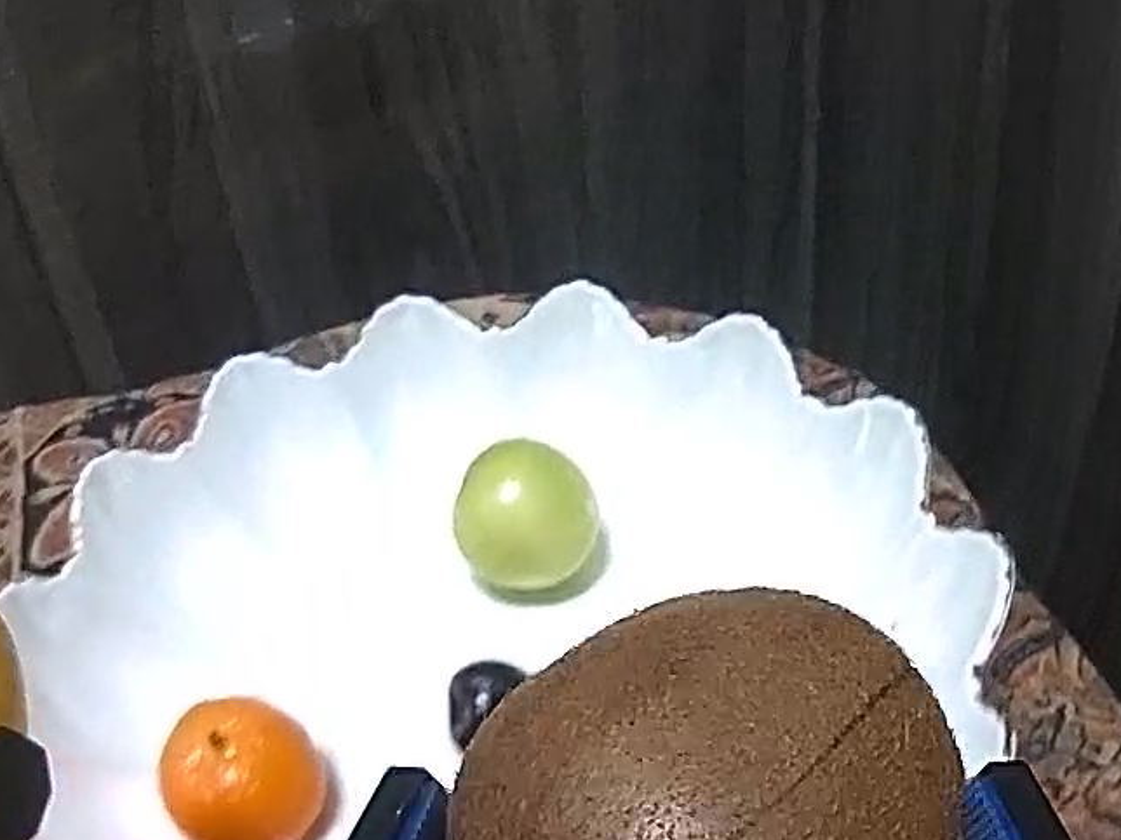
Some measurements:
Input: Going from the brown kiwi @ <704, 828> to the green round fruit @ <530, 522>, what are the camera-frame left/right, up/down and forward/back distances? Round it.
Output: 5 centimeters left / 2 centimeters up / 23 centimeters forward
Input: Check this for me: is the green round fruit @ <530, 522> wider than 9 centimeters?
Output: No
